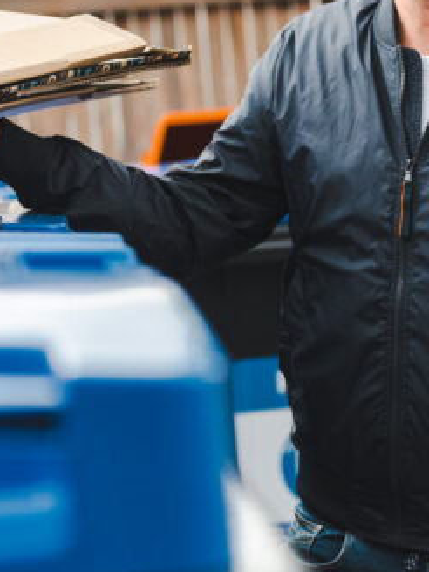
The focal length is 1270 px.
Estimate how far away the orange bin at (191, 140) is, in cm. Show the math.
Endpoints: (141, 163), (232, 109)
Physical span ≈ 25.2 cm
Span in the image = sqrt((232 - 141)^2 + (163 - 109)^2) = 106 px
Distance = focal length * physical span / span in the image = 1270 * 25.2 / 106 = 301.9 cm
